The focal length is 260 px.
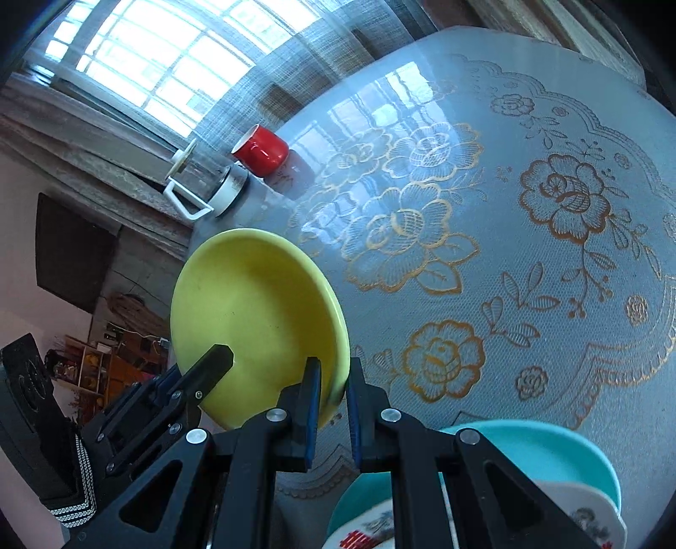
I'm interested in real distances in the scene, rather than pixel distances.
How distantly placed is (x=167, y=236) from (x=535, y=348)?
1338 mm

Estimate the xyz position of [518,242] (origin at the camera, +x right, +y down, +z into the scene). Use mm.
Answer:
(137, -38, 152)

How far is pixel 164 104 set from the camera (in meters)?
0.800

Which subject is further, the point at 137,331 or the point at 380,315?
the point at 137,331

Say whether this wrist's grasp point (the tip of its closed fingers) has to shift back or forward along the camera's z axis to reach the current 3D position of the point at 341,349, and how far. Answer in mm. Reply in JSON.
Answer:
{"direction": "back", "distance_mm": 22}

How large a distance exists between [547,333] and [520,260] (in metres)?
0.056

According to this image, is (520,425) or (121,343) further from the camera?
(121,343)

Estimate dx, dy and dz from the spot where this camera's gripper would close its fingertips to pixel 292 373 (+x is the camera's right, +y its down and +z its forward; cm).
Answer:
(-2.4, 0.9, 1.6)

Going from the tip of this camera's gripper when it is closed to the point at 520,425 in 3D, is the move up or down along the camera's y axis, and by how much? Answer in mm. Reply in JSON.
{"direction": "down", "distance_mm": 37}

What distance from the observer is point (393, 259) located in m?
0.219

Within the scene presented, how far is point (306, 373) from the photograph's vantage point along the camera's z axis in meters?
0.106

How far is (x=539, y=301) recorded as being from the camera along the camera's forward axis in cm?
13.1

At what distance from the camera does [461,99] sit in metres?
0.235

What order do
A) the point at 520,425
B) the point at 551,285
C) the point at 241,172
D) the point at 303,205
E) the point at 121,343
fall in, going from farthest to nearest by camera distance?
the point at 121,343 → the point at 241,172 → the point at 303,205 → the point at 551,285 → the point at 520,425

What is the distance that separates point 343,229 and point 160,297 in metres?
1.702

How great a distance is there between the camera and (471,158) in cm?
20.1

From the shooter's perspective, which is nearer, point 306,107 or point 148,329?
point 306,107

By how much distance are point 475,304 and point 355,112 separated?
401mm

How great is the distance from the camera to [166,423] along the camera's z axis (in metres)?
0.099

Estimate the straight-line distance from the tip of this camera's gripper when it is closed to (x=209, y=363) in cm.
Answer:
7.3

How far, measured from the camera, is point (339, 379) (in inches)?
4.22

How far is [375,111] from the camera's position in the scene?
1.119ft

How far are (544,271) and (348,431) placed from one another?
0.187 m

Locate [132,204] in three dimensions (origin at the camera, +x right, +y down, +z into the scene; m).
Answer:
(-0.873, -0.396, 0.838)

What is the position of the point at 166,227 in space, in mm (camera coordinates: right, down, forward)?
(-777, -315, 1008)

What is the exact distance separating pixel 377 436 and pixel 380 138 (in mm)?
345

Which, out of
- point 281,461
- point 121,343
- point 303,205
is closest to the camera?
point 281,461
